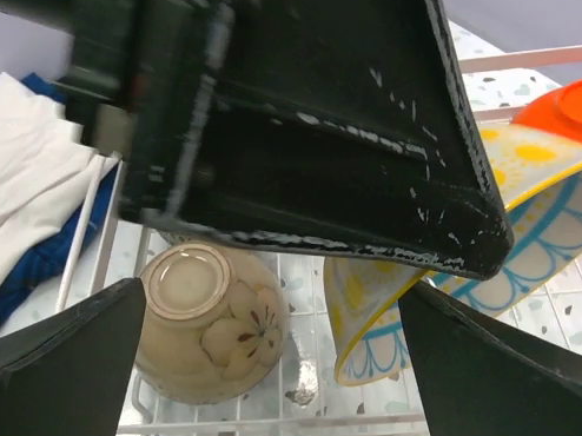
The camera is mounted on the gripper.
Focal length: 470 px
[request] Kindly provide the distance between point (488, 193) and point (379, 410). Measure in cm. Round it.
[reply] 26 cm
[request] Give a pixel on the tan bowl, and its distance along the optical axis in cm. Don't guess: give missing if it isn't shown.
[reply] (205, 322), 26 cm
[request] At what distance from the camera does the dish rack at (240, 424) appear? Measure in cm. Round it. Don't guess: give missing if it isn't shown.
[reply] 32 cm
